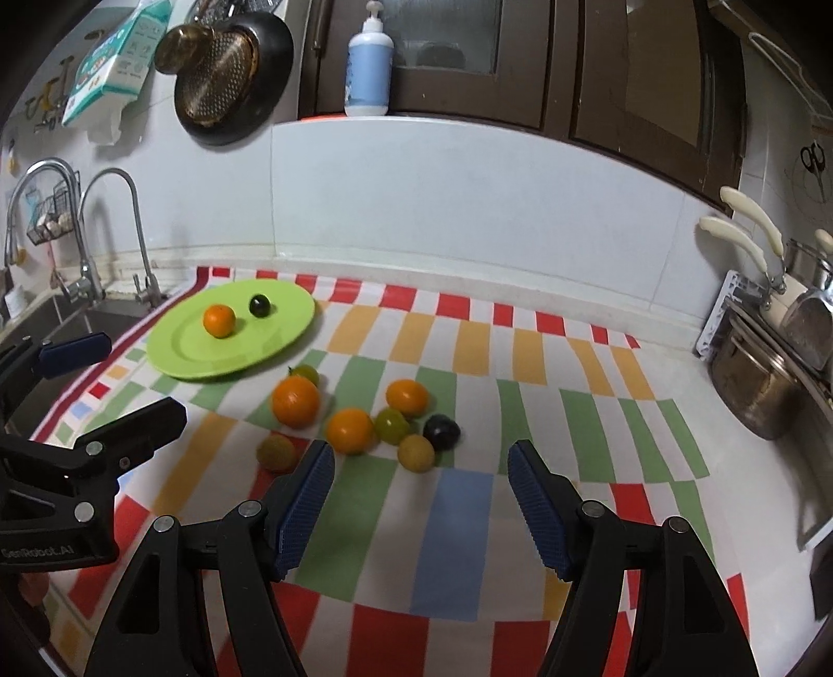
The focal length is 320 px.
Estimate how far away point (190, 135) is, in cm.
31.0
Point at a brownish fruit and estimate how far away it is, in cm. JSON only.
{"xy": [276, 453], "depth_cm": 19.6}
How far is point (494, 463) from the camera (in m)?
0.231
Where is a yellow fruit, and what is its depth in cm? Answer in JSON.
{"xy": [415, 453], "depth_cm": 21.1}
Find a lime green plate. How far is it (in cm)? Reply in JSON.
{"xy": [172, 354], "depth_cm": 27.7}
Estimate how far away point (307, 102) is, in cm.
35.0
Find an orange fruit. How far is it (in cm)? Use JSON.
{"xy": [219, 321], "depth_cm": 30.5}
